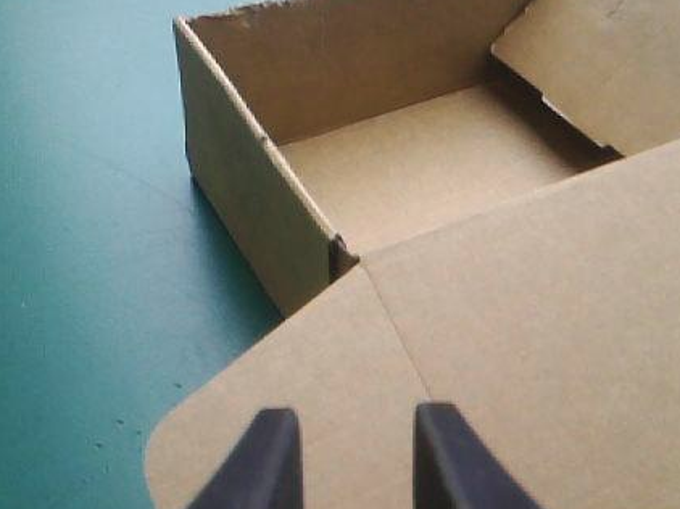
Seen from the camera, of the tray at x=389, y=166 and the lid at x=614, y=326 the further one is the tray.
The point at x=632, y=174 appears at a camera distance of 30.4 cm.
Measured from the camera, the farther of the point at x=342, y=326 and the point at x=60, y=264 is the point at x=60, y=264.
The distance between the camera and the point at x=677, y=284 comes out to 27.8 cm.
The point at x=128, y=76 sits 55.8 cm from the camera.
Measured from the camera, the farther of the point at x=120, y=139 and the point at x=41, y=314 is the point at x=120, y=139.
